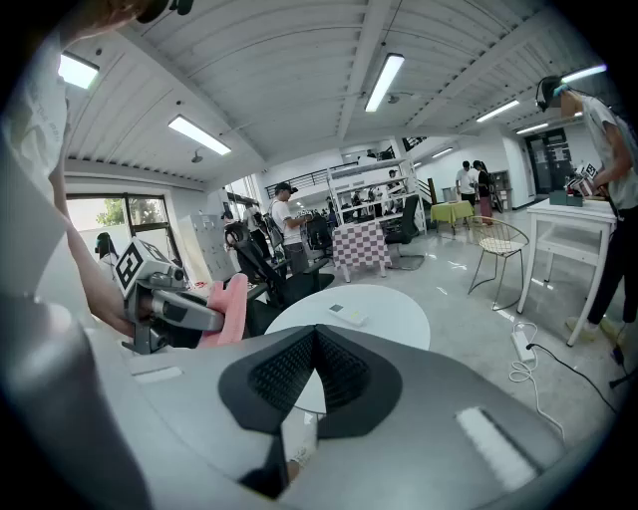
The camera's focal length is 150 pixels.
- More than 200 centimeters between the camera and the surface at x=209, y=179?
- Yes
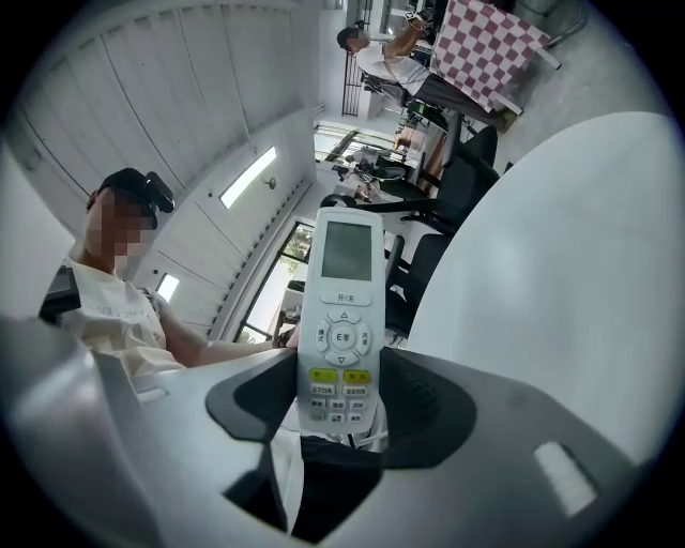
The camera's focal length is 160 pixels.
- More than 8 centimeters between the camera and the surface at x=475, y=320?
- Yes
